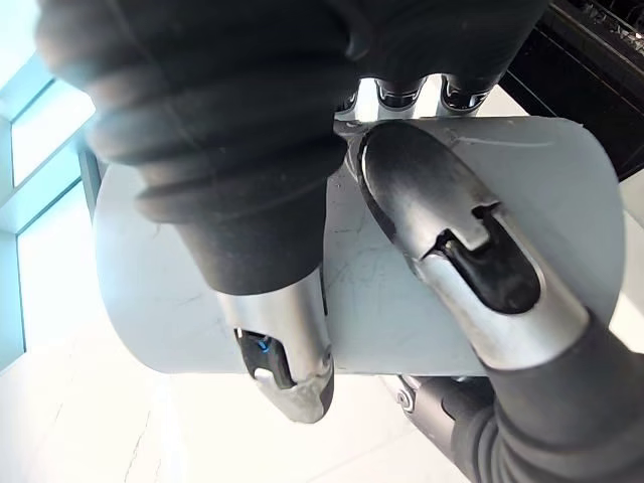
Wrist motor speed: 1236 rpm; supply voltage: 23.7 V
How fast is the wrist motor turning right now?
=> The wrist motor is turning at 1236 rpm.
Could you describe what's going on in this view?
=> Several robotic fingers with silvery metal parts and black ribbed sleeves are in front of a flat, pale grey panel with rounded corners. Behind them is a bright, whitish surface, with light blue frames and bright panes on the left and something dark in the top right corner.
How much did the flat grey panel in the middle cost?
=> I can't tell its price from a photo.
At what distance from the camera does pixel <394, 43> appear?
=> 2.5 inches
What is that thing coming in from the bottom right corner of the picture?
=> It looks like a robotic finger with a metal tip section and a black ribbed covering.
